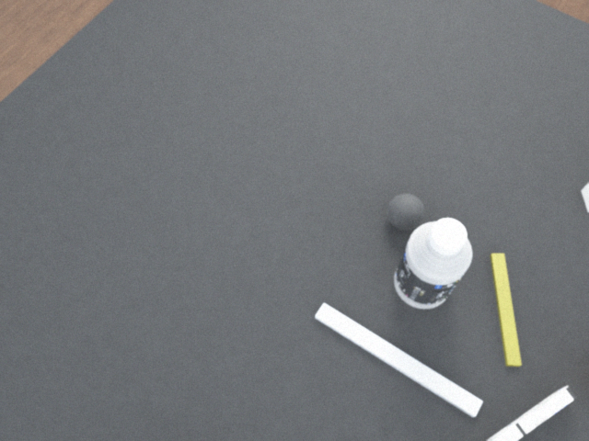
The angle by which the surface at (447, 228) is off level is 0 degrees.
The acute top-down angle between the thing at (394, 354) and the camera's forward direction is 57 degrees.
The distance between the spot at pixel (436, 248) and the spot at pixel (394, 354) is 5.1 in.
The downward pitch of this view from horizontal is 64 degrees.
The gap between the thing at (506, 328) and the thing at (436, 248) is 1.8 in.
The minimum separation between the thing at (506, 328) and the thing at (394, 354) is 1.8 in.
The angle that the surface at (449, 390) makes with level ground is 0 degrees.
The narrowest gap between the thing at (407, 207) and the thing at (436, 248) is 1.0 in.
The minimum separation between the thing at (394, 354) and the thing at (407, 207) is 4.5 in.
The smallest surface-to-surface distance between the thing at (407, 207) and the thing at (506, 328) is 3.2 in.
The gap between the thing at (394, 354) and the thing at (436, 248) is 2.0 in.
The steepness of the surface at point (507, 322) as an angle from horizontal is 1 degree.
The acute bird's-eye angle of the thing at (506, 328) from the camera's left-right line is 89 degrees.
